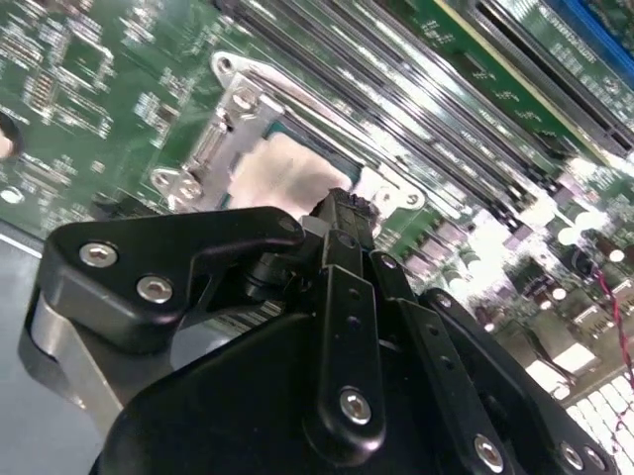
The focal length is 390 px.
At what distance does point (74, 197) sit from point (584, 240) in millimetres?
235

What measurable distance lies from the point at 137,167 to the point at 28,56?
0.179 ft

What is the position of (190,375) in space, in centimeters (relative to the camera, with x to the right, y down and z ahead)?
(-2.0, 2.2, 6.2)

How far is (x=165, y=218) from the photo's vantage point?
0.088 metres

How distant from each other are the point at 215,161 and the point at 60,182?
0.239 feet

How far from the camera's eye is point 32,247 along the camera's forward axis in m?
0.182

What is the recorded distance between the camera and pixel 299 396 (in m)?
0.068

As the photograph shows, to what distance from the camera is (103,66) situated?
14.8 centimetres

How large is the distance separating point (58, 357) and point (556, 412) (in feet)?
0.344

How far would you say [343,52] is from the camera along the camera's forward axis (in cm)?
14.3

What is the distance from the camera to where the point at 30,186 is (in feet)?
0.566

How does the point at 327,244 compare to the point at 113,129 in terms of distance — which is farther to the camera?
the point at 113,129

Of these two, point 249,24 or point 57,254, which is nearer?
point 57,254

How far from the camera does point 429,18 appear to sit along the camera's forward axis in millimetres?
119

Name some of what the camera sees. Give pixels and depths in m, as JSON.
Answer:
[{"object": "thin metal lever", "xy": [326, 119], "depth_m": 0.154}, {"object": "cpu cover", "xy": [212, 140], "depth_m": 0.156}]

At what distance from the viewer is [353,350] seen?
0.074 meters

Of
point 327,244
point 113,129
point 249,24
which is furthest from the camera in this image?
point 113,129

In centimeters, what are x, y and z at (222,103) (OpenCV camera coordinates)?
(-3.5, -5.1, 15.0)
